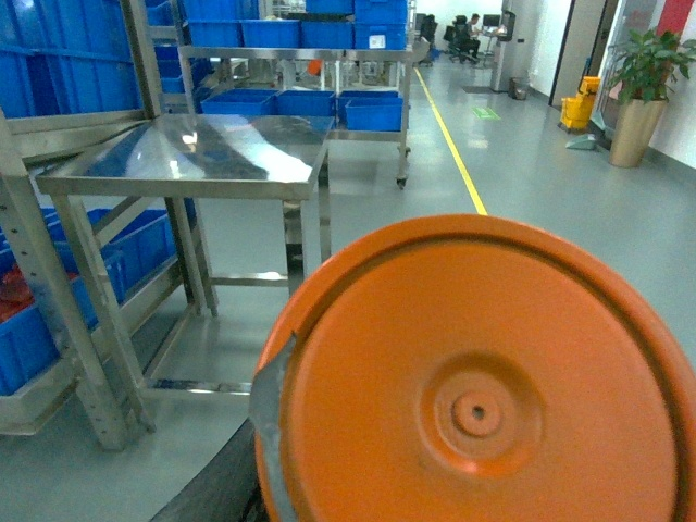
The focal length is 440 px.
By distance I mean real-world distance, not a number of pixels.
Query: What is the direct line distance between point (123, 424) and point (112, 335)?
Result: 29.3 centimetres
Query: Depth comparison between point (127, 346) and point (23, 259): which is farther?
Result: point (127, 346)
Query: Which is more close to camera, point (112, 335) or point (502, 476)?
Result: point (502, 476)
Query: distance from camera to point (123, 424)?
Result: 119.3 centimetres
